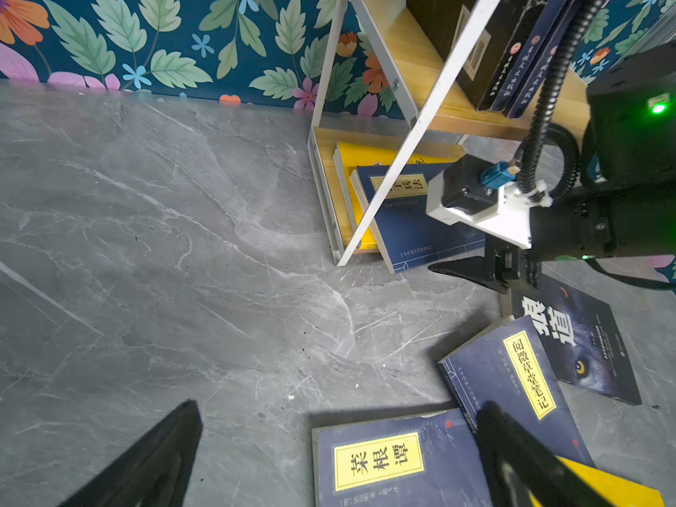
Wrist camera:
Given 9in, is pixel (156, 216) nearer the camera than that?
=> No
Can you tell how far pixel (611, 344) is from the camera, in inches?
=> 16.9
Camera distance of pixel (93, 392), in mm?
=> 234
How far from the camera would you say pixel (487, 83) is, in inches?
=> 7.9
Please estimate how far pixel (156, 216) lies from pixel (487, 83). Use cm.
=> 34.1
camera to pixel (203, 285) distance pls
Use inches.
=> 11.8
